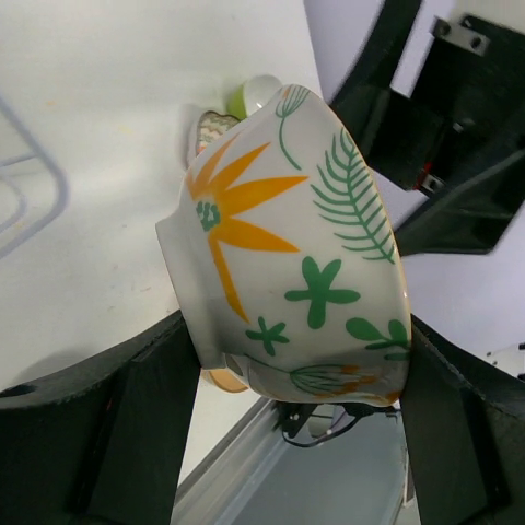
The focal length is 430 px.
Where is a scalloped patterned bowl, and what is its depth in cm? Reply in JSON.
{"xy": [279, 248], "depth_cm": 10.7}
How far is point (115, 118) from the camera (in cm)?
41.2
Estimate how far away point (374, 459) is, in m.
0.93
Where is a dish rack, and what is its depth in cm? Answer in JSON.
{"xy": [19, 188], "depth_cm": 33.7}
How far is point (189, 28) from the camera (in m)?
0.50
